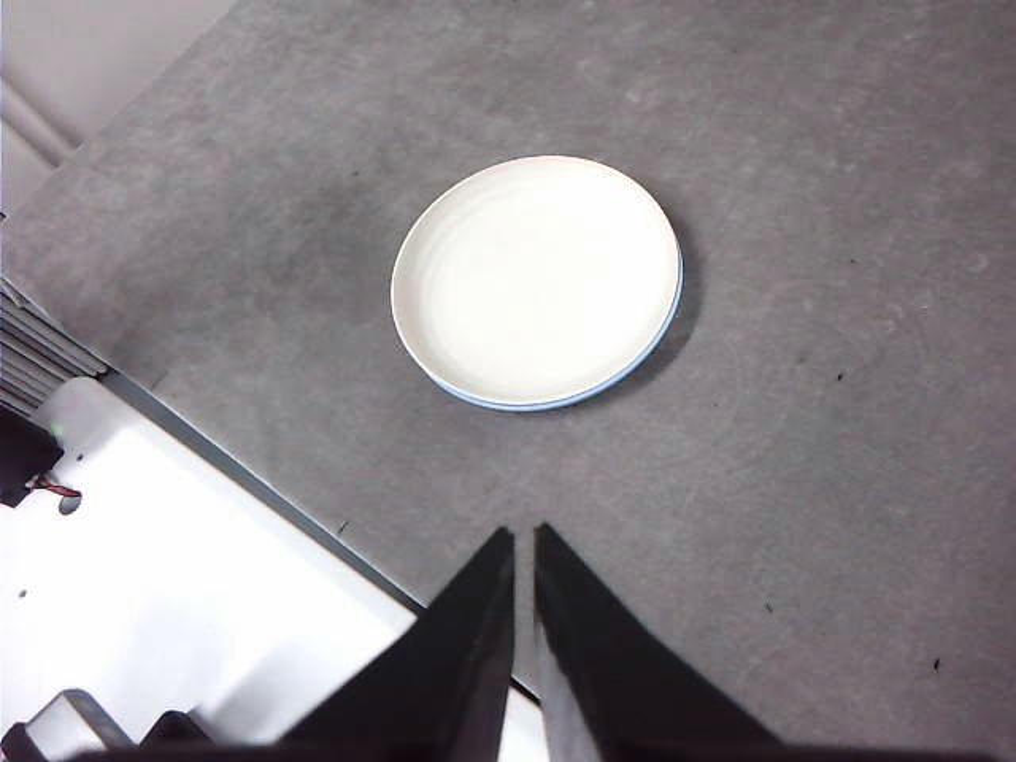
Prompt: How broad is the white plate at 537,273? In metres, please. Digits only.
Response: 0.200

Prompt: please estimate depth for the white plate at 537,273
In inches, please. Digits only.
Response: 20.4

